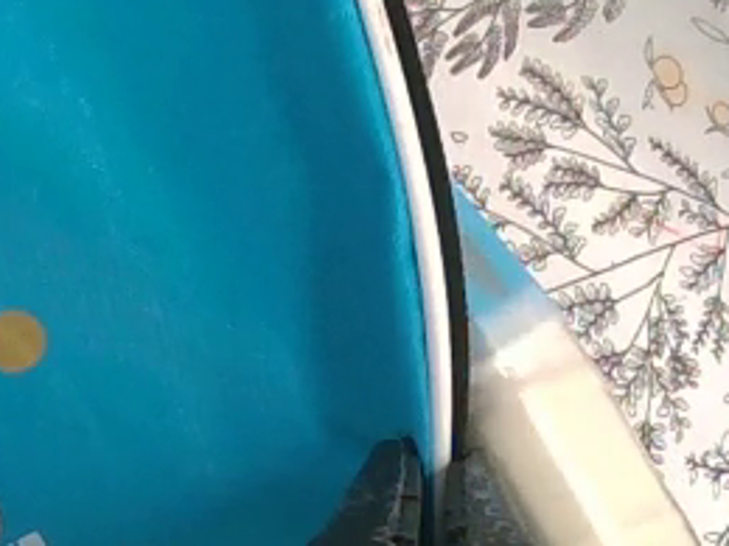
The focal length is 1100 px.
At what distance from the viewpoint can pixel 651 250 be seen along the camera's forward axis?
0.269m

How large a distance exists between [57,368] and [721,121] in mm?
198

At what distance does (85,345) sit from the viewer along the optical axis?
0.156 m

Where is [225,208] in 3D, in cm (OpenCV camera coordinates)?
(-1.9, -0.9, 15.3)

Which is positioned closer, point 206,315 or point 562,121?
point 206,315

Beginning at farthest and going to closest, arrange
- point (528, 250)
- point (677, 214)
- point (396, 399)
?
point (677, 214), point (528, 250), point (396, 399)

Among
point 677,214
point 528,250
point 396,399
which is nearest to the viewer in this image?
point 396,399

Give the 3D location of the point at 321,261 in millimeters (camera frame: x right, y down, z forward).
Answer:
(-6, -1, 147)

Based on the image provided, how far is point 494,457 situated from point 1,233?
2.96 inches

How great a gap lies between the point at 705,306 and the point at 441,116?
0.086m

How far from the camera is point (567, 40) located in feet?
0.878

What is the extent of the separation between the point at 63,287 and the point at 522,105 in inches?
5.36

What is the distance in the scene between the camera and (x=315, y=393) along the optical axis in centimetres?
15.0

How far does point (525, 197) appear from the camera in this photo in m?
0.254

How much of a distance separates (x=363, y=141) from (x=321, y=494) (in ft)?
0.160

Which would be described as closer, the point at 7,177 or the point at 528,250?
the point at 7,177

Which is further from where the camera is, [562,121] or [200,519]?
[562,121]

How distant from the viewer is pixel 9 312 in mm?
156

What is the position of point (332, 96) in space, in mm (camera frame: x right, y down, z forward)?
(-4, -23, 144)

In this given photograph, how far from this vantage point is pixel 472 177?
24.9 centimetres

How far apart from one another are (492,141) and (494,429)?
0.121 metres

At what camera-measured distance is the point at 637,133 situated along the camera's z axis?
273 millimetres

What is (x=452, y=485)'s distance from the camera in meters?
0.124
